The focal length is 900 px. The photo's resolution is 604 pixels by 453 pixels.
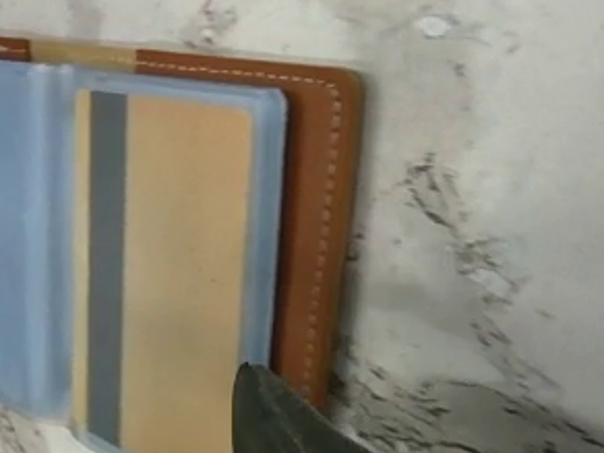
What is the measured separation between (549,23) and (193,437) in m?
0.11

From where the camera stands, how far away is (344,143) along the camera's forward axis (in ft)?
0.56

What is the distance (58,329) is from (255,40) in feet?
0.30

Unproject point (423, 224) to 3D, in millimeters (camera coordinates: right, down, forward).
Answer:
(21, 0, 168)

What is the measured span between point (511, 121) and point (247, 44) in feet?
0.19

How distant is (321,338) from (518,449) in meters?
0.04

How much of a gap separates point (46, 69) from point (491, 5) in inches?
4.23

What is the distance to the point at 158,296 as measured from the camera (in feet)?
0.64

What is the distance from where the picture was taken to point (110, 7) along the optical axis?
0.689 feet

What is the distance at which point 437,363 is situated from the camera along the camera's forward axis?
0.558ft

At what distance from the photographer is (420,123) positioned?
0.17 meters

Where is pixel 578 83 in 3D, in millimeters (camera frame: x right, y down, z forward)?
(41, -22, 149)

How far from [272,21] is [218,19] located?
0.048 feet

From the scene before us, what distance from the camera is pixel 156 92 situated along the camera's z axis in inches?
7.43

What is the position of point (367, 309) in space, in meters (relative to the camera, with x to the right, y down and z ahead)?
(0.012, 0.016, 0.178)

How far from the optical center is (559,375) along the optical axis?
6.16 inches

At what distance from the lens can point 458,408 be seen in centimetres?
16.9

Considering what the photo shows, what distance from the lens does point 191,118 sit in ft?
0.60
